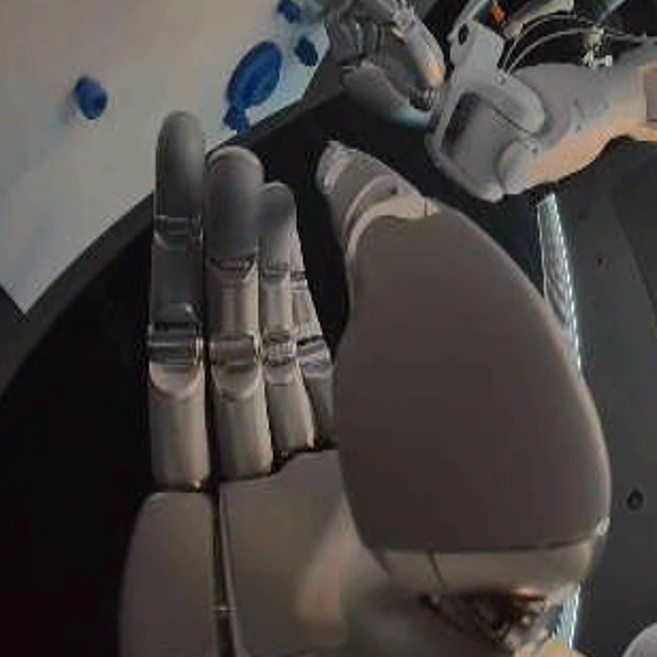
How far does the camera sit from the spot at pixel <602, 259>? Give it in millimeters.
About 1392 millimeters.
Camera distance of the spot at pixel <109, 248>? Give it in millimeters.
I'd say 240 millimeters.
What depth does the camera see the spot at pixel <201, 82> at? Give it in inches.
It's about 7 inches away.
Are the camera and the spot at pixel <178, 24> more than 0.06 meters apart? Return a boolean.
True
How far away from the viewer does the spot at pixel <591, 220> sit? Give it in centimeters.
Maybe 156 centimeters.
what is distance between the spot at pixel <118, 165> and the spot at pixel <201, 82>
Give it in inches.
My estimate is 3 inches.
